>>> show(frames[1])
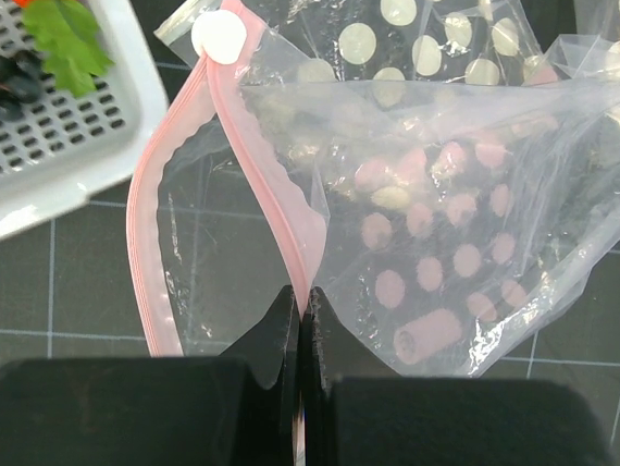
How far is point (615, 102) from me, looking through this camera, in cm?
31.7 centimetres
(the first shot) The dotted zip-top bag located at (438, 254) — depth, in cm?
32.1 centimetres
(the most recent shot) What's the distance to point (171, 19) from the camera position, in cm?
31.7 centimetres
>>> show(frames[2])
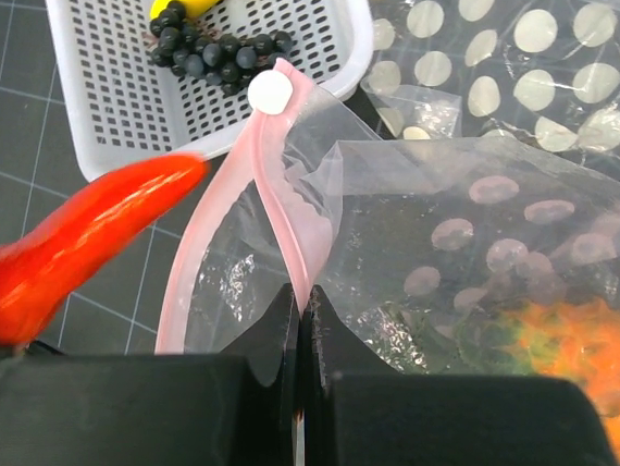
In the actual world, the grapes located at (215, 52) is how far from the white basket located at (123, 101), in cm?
10.4 centimetres
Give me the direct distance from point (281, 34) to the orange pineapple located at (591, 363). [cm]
34.7 centimetres
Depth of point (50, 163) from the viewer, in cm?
52.3 centimetres
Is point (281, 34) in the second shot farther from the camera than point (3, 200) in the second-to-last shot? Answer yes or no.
yes
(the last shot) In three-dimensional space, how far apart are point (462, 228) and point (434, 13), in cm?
18.5 centimetres
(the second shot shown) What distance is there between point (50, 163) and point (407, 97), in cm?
43.6 centimetres
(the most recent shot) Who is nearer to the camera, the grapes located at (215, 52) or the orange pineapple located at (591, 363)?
the orange pineapple
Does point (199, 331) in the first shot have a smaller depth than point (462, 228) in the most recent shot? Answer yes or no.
no
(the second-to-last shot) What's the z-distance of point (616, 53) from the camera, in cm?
31.8 centimetres
